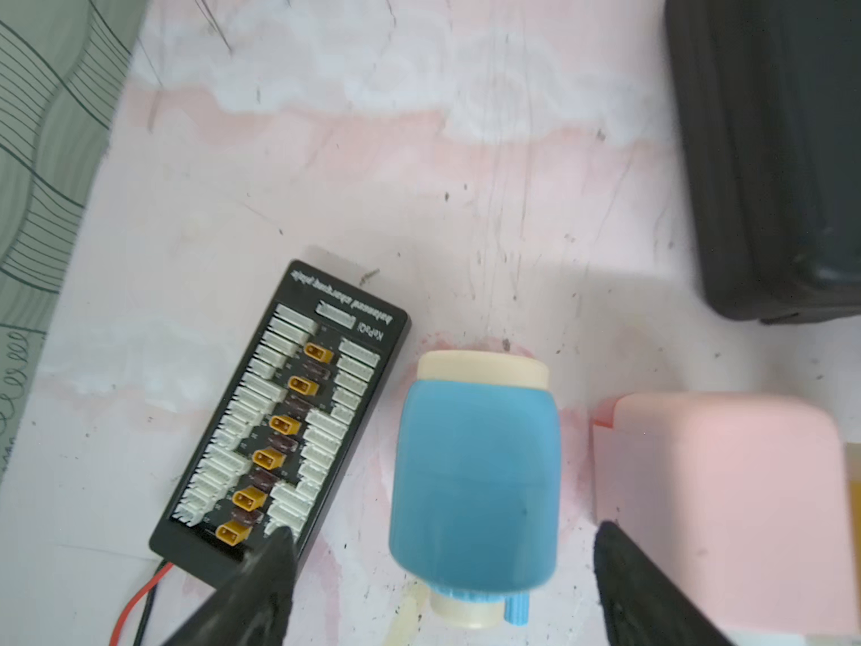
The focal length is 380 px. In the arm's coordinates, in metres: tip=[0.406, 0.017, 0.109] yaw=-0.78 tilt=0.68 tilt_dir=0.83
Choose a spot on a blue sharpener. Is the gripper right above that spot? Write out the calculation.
Blue sharpener: at (474, 481)
Where the gripper would land: (447, 529)
Gap right in the image ≈ 0.008 m
Gap up in the image ≈ 0.012 m
Image right, in the arm's axes = (cos(yaw), sin(yaw)) = (cos(-0.78), sin(-0.78)) = (0.711, -0.703)
Image up, in the arm's axes = (-sin(yaw), cos(yaw)) = (0.703, 0.711)
Move = gap right * image right + gap up * image up = 0.008 * (0.711, -0.703) + 0.012 * (0.703, 0.711) = (0.014, 0.003) m
Goal = tip + move = (0.406, 0.017) + (0.014, 0.003) = (0.420, 0.020) m
Distance to move = sqrt(0.014^2 + 0.003^2) = 0.014 m
Lined up (within 0.02 m)? 0.014 < 0.02, so yes
